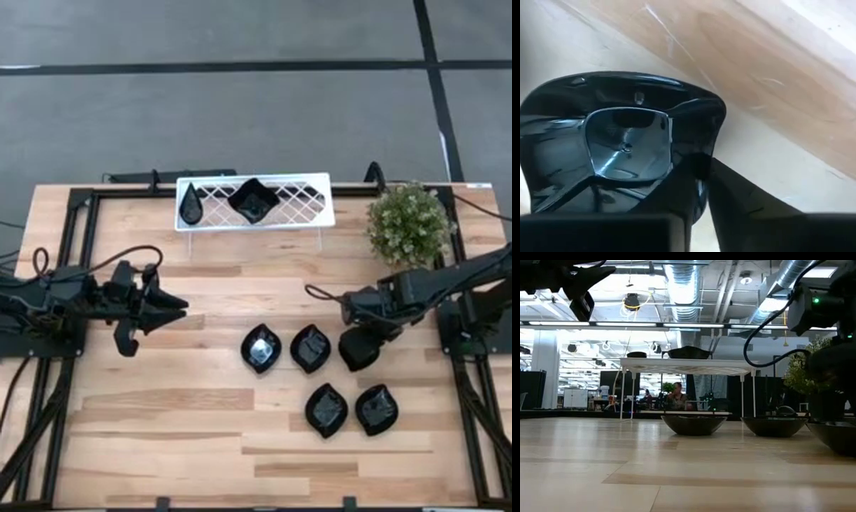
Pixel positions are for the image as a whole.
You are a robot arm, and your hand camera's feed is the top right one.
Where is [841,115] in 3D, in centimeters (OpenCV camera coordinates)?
(6.3, -0.4, 9.6)

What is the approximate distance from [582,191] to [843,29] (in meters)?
0.123

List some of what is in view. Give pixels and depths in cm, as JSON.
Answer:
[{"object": "wavy-edged black dish", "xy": [622, 143], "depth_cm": 9.5}]

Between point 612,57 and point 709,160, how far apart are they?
0.214ft

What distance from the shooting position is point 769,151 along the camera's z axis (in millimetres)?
107

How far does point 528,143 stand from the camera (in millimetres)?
96

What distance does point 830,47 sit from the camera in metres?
0.088

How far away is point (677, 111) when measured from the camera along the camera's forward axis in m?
0.093

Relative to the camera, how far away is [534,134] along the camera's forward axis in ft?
0.310

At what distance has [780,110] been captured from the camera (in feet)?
0.327

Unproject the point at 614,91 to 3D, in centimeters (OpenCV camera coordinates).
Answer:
(-2.9, -1.4, 8.9)

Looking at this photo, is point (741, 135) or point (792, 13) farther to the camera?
point (741, 135)

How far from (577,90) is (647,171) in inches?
1.75

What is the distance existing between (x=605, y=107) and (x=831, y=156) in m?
0.100

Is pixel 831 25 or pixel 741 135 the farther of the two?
pixel 741 135

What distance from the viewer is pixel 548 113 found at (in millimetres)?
92

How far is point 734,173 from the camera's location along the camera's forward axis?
0.275 feet
